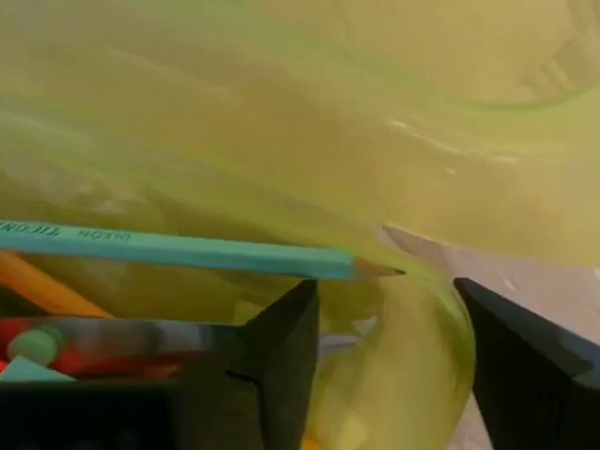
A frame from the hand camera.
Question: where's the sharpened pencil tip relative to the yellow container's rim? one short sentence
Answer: The tip is right by the rim, at the container's edge.

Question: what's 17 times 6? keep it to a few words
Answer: 102

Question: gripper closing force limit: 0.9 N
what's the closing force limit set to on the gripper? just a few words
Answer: 0.9 N

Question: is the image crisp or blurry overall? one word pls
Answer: Blurry

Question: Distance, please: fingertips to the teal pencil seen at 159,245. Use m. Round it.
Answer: 0.06

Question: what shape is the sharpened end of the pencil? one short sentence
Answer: It tapers to a cone with a dark point.

